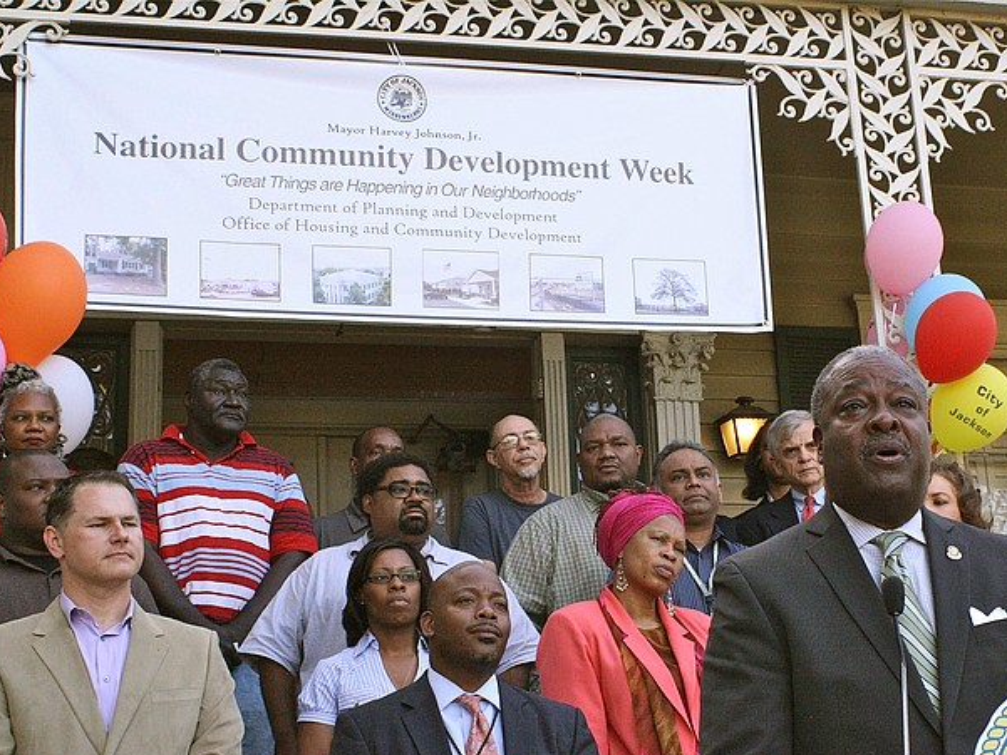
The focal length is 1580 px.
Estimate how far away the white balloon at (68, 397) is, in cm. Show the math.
Edge pixels: (51, 354), (79, 446)
True span ~ 38.5 cm
Apparent span = sqrt((79 - 51)**2 + (446 - 354)**2) = 96 px
Distance from the camera = focal length * true span / apparent span = 1580 * 38.5 / 96 = 633.6 cm
